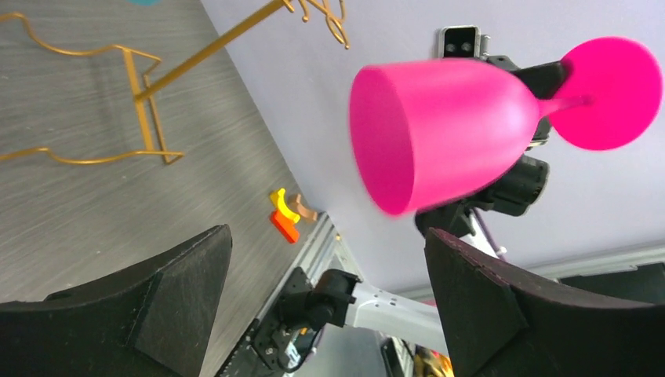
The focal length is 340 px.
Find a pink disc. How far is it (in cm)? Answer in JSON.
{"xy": [615, 78], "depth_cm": 21.4}
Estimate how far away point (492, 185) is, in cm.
39.4
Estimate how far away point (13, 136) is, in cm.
35.1
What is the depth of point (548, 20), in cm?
57.1
